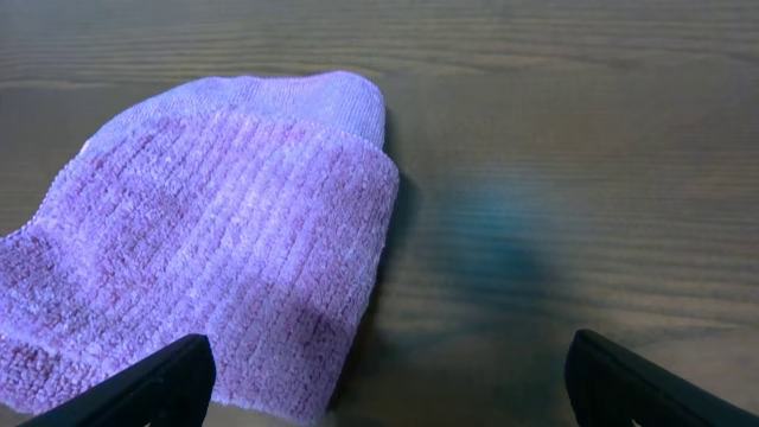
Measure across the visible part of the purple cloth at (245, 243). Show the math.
Real span: about 15.4 cm
Edge pixels: (10, 235), (381, 249)
Span in pixels = sqrt((381 - 10)^2 + (249 - 235)^2) = 371 px
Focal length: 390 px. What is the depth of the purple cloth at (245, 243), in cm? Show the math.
Depth = focal length * real span / span in pixels = 390 * 15.4 / 371 = 16.2 cm
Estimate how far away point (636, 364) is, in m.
0.071
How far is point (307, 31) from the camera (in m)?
0.321
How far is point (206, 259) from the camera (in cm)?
15.7
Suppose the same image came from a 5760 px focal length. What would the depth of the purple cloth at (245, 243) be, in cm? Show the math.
Depth = focal length * real span / span in pixels = 5760 * 15.4 / 371 = 239.1 cm
